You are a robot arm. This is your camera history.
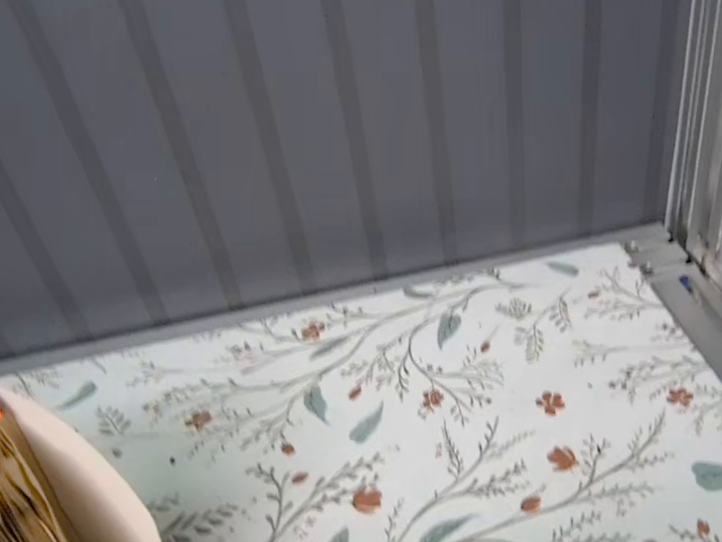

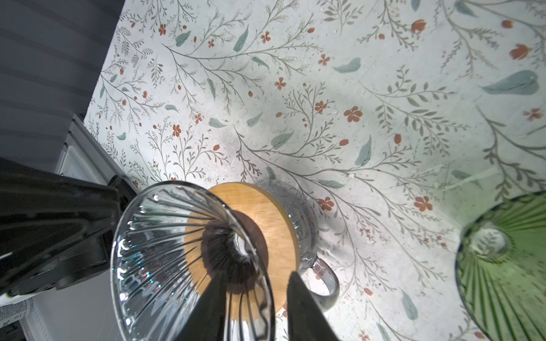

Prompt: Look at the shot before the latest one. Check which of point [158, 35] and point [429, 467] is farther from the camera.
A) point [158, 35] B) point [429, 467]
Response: A

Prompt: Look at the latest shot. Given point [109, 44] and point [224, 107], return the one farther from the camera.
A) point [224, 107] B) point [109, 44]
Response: B

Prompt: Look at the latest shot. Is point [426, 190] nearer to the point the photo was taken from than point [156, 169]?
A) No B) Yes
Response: B

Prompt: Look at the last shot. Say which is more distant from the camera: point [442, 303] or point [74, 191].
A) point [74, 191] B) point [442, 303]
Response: B

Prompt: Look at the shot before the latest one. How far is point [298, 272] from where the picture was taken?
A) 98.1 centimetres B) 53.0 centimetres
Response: B

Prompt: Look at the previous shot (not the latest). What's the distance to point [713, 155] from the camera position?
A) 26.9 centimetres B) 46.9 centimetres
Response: B

